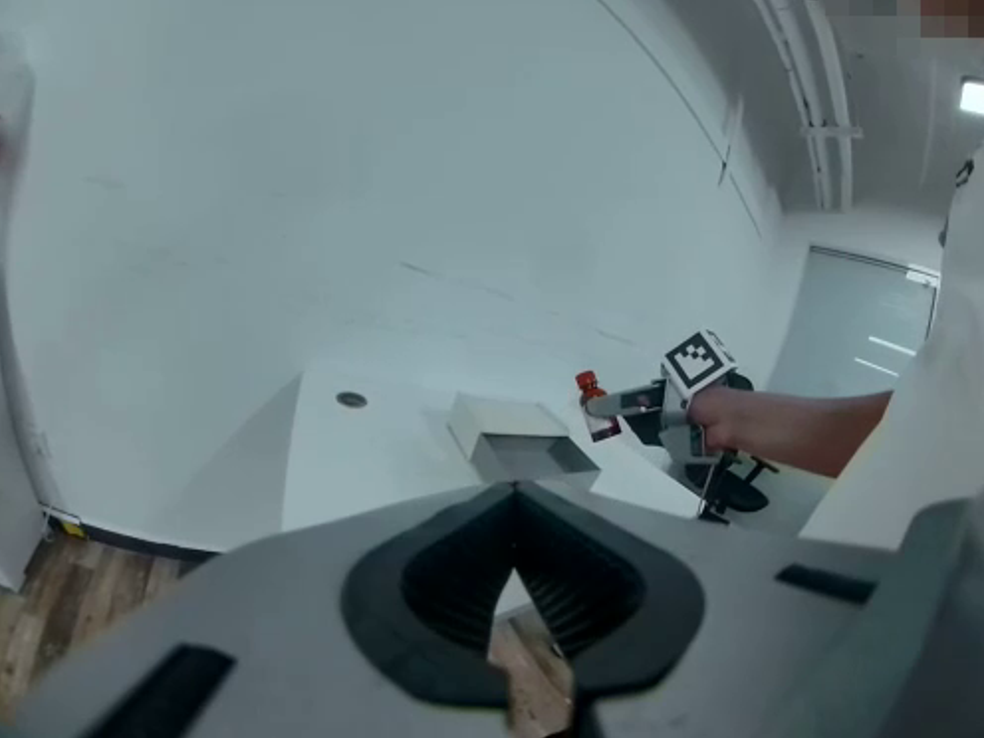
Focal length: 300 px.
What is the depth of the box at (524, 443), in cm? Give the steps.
Real size ≈ 27.1 cm
Edge pixels: (450, 434), (582, 451)
Size in pixels = √((582 - 450)² + (451 - 434)²) = 133 px
Distance from the camera = focal length × real size / size in pixels = 300 × 27.1 / 133 = 61.1 cm
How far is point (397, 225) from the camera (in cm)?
60.8
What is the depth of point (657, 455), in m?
1.710
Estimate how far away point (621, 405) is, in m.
0.373
